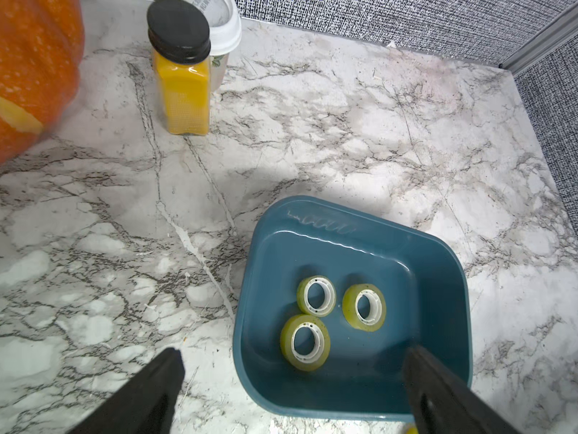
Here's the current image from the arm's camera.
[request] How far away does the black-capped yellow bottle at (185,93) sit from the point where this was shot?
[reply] Approximately 204 mm.
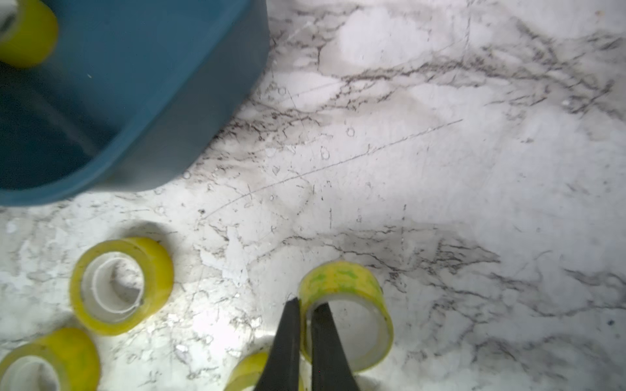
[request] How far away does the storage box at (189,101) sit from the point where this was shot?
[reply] Approximately 101 mm.
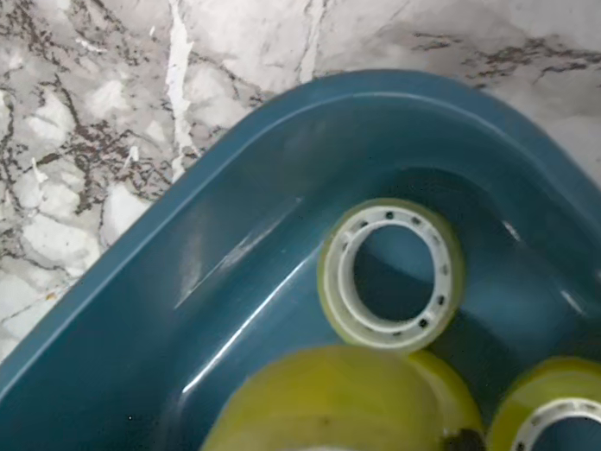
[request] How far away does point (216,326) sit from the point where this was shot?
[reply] Approximately 189 mm.
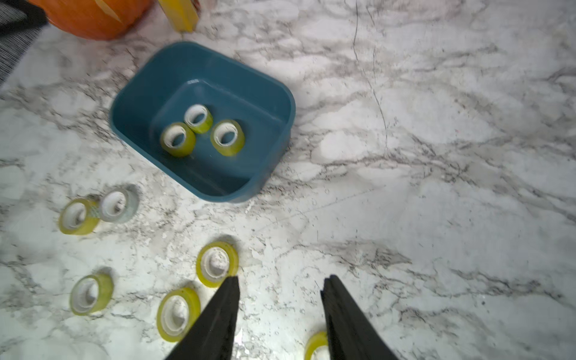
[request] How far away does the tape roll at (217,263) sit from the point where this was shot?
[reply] Approximately 262 mm.
